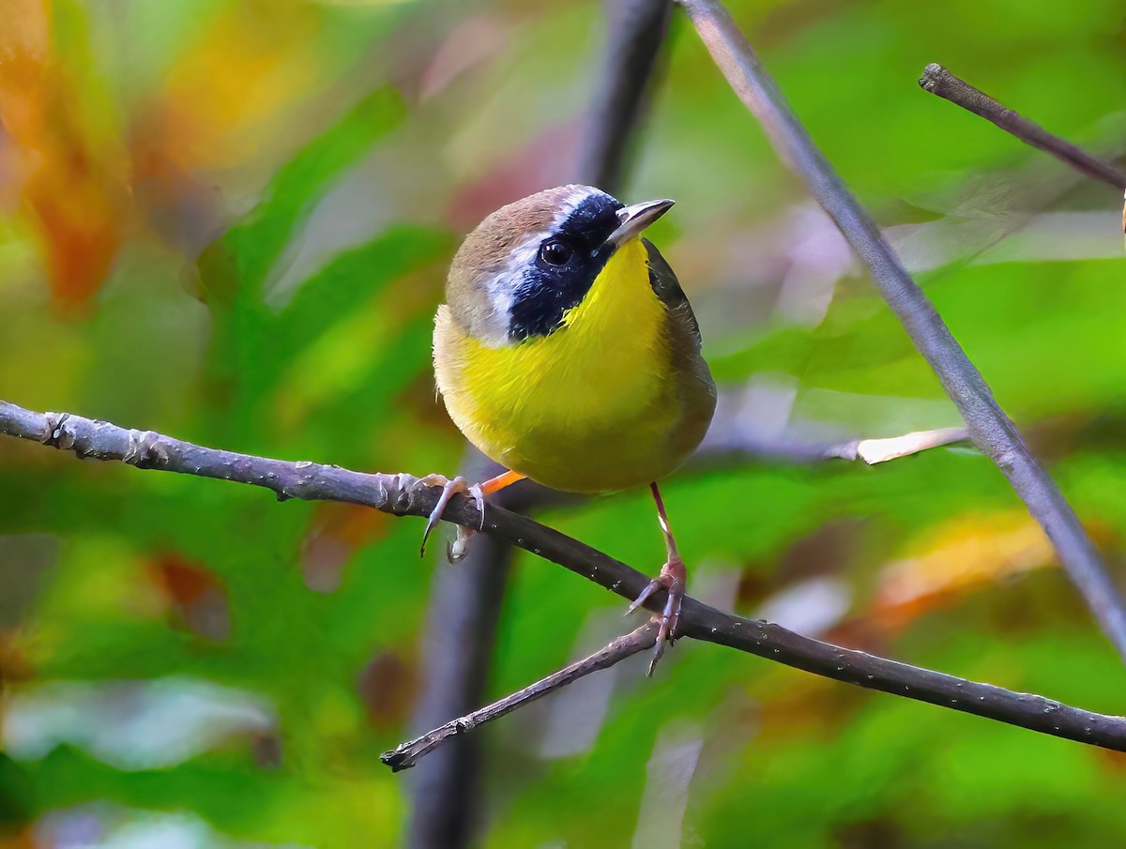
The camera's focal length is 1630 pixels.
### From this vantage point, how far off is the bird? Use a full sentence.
The camera sees the bird at a depth of 22.2 cm.

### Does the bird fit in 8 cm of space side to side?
yes

